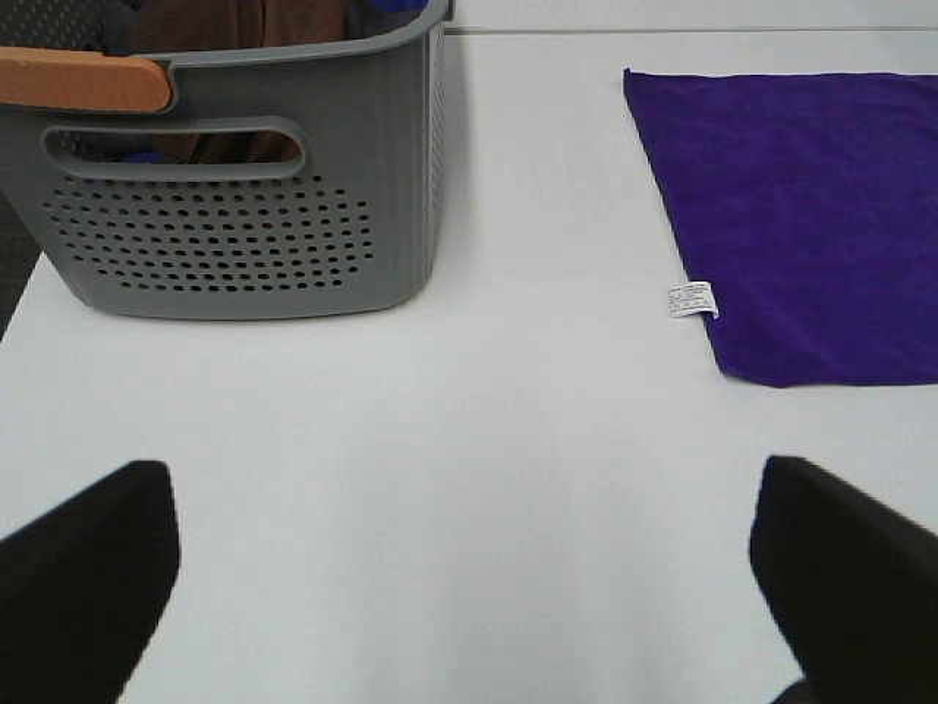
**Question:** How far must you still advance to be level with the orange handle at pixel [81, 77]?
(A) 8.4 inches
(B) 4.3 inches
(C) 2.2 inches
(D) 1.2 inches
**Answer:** (A) 8.4 inches

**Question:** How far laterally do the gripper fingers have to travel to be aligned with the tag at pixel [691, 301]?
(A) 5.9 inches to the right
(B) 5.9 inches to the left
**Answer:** (A) 5.9 inches to the right

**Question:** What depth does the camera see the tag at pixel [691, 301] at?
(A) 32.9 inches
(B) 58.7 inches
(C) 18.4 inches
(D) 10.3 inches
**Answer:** (C) 18.4 inches

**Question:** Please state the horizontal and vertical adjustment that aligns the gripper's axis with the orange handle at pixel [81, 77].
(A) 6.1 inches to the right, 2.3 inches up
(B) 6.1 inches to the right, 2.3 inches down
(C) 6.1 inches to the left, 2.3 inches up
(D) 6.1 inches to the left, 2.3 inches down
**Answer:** (C) 6.1 inches to the left, 2.3 inches up

